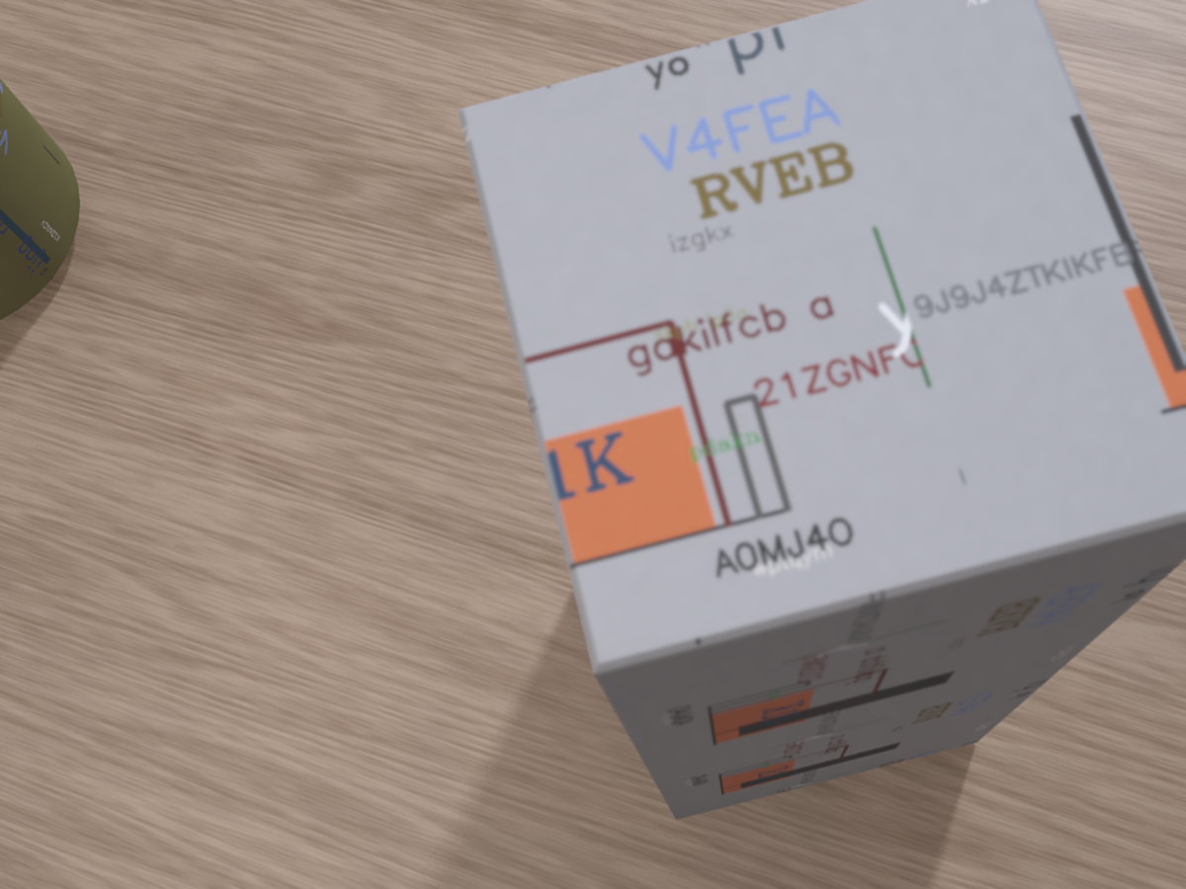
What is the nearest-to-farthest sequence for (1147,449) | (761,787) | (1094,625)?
(1147,449)
(1094,625)
(761,787)

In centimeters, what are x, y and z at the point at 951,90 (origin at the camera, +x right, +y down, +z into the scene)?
(4.1, -4.1, 16.6)

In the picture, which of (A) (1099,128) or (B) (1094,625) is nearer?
(B) (1094,625)

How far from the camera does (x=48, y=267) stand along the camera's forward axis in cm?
37.5

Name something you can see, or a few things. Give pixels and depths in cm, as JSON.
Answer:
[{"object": "box", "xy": [834, 383], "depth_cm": 15.6}]

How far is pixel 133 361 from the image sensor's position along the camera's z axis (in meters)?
0.375

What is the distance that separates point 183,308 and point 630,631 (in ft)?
0.853

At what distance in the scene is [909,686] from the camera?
0.699 feet

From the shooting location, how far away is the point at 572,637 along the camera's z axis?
34.0 centimetres

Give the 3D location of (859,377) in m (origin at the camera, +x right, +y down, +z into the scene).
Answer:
(0.029, -0.007, 0.156)

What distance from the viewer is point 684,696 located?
0.175 m

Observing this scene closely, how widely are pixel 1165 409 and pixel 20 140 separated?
29.1cm

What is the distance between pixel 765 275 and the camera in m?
0.161

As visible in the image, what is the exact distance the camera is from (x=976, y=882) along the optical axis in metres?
0.314

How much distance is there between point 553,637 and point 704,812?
0.053 metres

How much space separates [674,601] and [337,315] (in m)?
0.240

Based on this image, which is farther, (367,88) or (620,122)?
(367,88)

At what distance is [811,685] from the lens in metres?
0.190
